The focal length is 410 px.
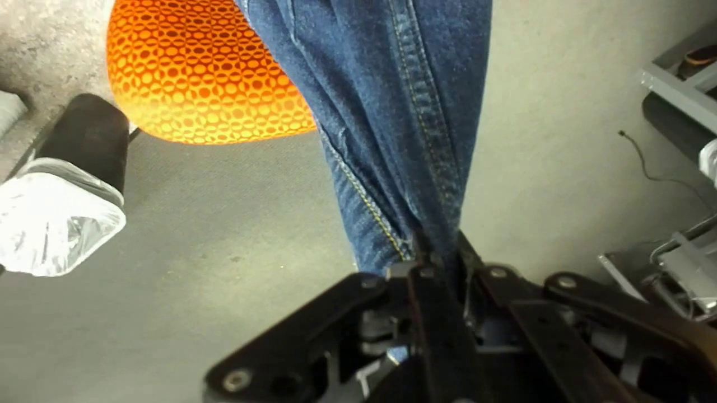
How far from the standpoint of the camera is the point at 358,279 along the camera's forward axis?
0.12 meters

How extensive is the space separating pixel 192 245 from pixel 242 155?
574 mm

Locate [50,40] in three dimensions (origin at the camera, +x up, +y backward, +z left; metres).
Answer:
(0.500, -1.265, 0.954)

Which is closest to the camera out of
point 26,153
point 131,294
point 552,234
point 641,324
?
point 641,324

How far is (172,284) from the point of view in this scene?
2.11m

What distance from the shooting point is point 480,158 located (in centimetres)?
204.5

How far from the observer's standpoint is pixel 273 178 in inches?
71.04

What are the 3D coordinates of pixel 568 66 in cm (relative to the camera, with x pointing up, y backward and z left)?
(59.3, -179.7, -91.3)

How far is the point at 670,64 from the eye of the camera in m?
1.91

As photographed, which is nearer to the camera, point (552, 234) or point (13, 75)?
point (13, 75)

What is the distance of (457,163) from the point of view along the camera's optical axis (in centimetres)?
15.6

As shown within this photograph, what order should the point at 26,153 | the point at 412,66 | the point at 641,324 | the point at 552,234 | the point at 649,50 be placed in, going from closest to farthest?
the point at 641,324
the point at 412,66
the point at 26,153
the point at 649,50
the point at 552,234

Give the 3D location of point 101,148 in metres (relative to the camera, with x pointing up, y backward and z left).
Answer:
(0.167, -1.263, 0.794)

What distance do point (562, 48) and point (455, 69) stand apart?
186.8 cm

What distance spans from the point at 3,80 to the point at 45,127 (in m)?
0.19

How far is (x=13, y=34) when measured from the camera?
1.23m

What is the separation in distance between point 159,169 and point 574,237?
2537 mm

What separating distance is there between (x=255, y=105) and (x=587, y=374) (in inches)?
18.18

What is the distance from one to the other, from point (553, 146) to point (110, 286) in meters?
2.33

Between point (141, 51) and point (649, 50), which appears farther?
point (649, 50)

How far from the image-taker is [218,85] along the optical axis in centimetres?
47.4

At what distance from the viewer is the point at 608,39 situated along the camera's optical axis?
174.9cm

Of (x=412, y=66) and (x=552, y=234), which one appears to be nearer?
(x=412, y=66)
